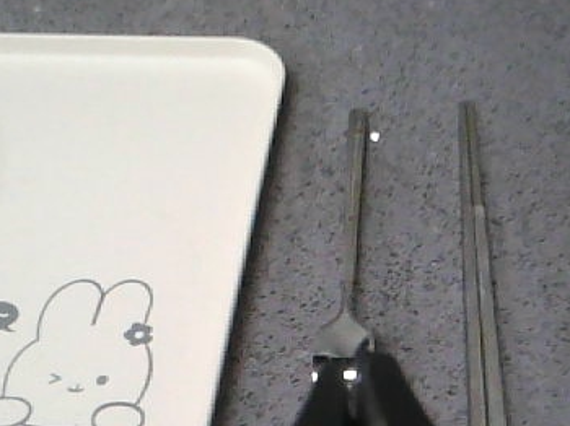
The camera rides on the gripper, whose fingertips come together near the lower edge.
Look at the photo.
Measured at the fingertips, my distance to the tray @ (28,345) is 261 mm.
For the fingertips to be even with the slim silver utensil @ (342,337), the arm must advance 192 mm.
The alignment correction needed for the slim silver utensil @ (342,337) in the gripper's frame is 5 mm to the left and 98 mm down.
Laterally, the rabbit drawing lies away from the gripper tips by 111 mm to the left.
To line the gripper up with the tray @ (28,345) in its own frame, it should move 136 mm to the left and 104 mm down.
